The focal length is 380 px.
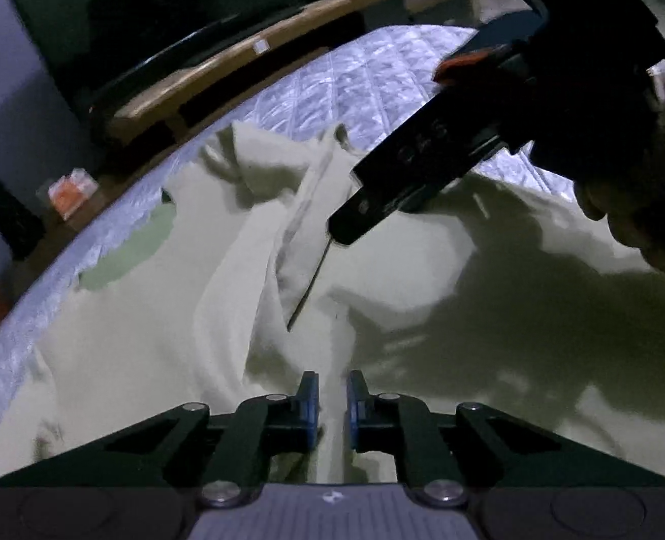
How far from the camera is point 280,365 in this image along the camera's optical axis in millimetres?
199

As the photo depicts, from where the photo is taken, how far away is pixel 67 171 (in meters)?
1.020

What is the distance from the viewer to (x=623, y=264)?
172 millimetres

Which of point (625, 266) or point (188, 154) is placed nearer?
point (625, 266)

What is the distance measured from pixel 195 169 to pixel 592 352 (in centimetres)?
40.1

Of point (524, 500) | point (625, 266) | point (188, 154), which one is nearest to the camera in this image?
point (524, 500)

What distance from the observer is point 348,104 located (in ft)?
1.323

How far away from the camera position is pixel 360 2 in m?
1.094

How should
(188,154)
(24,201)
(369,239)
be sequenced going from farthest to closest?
(24,201) → (188,154) → (369,239)

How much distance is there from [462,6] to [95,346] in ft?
6.867

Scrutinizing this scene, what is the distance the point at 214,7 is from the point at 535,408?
124.5 centimetres

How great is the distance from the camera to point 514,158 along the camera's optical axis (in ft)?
0.871

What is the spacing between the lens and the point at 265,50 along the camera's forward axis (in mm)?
943

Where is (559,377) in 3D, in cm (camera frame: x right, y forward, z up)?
(10.6, 14.8, -4.9)

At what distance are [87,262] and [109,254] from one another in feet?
0.128

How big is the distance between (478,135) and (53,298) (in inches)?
16.63

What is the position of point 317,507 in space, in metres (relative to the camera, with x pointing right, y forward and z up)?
(-0.003, 0.053, -0.039)

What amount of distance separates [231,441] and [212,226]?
0.260 m

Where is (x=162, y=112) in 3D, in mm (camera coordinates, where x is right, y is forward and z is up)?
(-417, 808, 394)

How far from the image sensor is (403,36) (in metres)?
0.551

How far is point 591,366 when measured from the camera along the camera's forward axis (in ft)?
0.475

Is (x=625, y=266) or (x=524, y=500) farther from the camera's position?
(x=625, y=266)

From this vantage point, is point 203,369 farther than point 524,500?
Yes
